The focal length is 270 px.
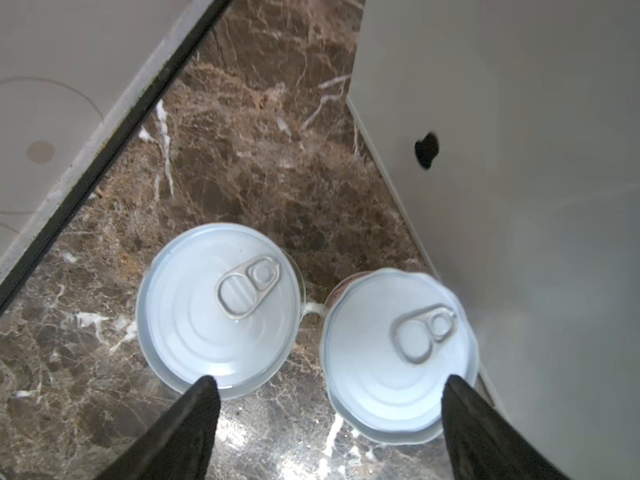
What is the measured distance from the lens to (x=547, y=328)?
10.7 cm

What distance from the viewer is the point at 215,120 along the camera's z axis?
203 mm

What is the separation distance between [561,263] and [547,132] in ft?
0.139

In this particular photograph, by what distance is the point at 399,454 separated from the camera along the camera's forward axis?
17.6 cm

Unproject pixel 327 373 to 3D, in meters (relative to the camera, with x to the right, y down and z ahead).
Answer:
(0.004, 0.057, 0.122)

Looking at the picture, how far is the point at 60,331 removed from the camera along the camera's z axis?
184mm

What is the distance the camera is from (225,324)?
128 millimetres

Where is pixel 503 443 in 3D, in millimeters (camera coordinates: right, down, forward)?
(45, 46, 64)

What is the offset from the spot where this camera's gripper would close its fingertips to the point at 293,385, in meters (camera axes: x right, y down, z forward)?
(-0.020, 0.040, 0.087)

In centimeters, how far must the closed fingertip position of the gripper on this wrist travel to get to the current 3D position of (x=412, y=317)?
5.7

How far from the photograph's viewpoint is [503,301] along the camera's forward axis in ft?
0.414

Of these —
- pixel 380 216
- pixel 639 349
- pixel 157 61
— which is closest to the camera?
pixel 639 349

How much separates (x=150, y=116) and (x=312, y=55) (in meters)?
0.129

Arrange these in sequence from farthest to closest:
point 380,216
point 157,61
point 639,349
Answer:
point 157,61
point 380,216
point 639,349

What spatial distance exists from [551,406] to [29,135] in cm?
36.3

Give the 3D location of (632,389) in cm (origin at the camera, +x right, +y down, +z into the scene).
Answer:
(10.1, 4.5, 8.3)

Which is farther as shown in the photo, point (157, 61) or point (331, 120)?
point (157, 61)

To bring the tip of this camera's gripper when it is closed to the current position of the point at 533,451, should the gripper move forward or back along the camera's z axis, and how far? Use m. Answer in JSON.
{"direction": "back", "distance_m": 0.033}

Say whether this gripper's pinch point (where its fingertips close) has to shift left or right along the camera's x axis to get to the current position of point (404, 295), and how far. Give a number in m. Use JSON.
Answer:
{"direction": "right", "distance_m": 0.039}

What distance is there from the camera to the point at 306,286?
0.189 metres

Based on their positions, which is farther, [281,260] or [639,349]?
[281,260]

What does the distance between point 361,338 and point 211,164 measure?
0.508 ft

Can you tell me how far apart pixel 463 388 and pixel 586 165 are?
6.9 centimetres

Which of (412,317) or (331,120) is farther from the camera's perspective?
(331,120)

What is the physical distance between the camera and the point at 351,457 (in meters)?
0.176

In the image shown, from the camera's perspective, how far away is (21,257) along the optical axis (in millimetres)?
237

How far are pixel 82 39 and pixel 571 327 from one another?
1.082 ft
